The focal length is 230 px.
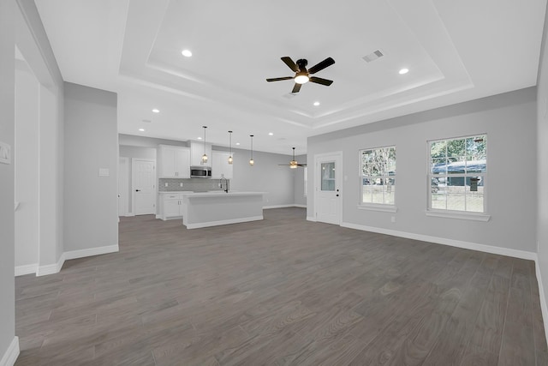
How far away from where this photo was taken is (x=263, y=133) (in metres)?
7.12

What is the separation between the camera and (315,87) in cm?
432

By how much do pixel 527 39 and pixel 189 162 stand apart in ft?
27.3

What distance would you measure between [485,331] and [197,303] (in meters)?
2.51

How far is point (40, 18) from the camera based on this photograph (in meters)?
2.20

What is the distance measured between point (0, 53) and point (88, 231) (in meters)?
3.14

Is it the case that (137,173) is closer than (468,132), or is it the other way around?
(468,132)

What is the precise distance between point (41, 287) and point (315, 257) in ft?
11.3

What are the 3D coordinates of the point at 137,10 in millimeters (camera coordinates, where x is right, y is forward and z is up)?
(-1355, 2266, 1707)

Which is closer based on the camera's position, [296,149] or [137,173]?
[137,173]

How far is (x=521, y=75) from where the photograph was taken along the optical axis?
10.8 ft

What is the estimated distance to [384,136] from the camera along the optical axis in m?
5.47

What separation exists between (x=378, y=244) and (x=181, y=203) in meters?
6.40

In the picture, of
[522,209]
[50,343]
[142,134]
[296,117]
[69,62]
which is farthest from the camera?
[142,134]

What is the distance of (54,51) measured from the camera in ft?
8.93

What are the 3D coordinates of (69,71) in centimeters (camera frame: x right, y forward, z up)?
(-284, 317, 155)

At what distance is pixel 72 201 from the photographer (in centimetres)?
354

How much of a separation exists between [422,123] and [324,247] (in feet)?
11.0

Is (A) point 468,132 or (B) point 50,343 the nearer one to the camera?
(B) point 50,343

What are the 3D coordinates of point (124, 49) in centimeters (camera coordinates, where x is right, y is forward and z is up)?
(-192, 294, 172)

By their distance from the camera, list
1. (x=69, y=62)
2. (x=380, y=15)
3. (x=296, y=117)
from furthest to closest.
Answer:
(x=296, y=117) > (x=69, y=62) > (x=380, y=15)

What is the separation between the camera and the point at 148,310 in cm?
211

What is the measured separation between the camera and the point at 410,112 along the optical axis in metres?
4.95
